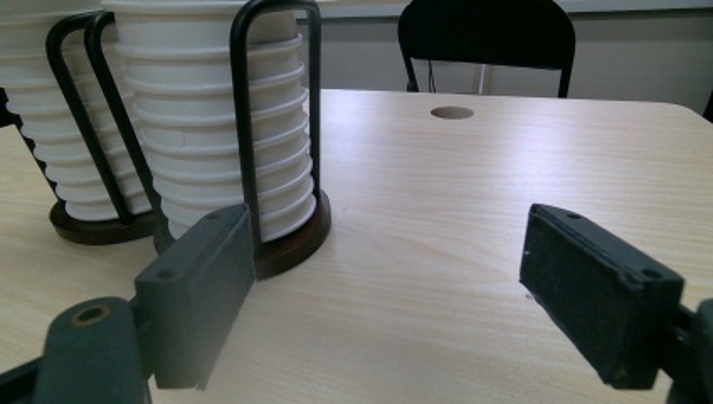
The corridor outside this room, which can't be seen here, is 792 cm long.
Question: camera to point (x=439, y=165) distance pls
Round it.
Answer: approximately 31 centimetres

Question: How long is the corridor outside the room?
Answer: The corridor is 792 cm long.

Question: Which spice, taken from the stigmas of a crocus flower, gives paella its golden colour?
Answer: Saffron

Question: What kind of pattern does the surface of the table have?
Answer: Light wood grain

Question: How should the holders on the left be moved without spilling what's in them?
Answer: Keep them upright and lift gently

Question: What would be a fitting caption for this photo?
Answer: A robot gripper reaches over a pale wooden table beside white items stacked in dark holders.

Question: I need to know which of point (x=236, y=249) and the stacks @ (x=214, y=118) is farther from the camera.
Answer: the stacks @ (x=214, y=118)

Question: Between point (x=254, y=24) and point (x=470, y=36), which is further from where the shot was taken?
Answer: point (x=470, y=36)

